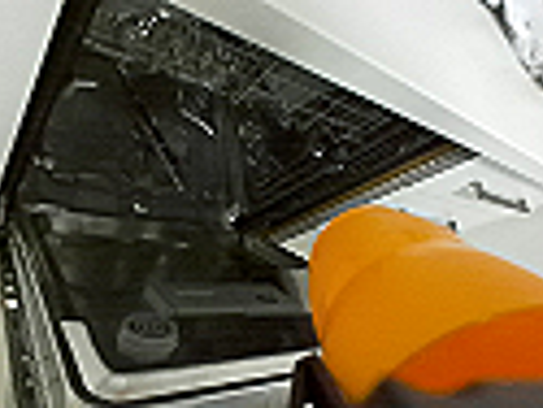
<question>Which is the far one, the lowered door at pixel (180,336) or the orange bowl at pixel (427,306)?</question>
<answer>lowered door</answer>
<question>Which is the far one, the point at (2,58) or the point at (410,271)?</question>
<answer>point at (2,58)</answer>
<question>Which is the far one, the point at (267,23) or the point at (432,232)?</question>
<answer>point at (267,23)</answer>
